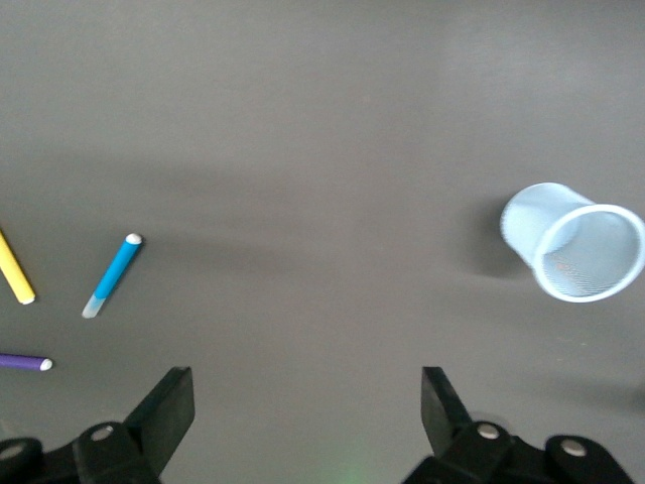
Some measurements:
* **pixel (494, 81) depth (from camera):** 37 cm
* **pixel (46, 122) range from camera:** 41 cm
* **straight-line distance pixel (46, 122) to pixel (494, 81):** 46 cm
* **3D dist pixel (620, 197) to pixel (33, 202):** 64 cm
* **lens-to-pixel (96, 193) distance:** 43 cm
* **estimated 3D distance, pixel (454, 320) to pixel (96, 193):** 44 cm
